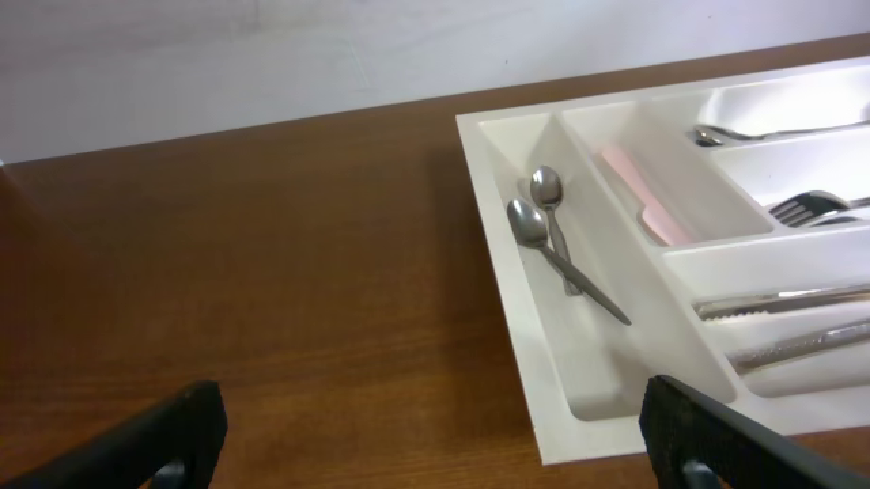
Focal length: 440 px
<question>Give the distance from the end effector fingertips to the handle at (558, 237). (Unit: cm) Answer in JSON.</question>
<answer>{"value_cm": 27}</answer>
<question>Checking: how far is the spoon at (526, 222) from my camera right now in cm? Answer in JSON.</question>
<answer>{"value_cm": 34}</answer>
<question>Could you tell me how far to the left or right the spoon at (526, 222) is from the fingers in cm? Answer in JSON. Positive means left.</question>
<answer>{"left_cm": -7}</answer>
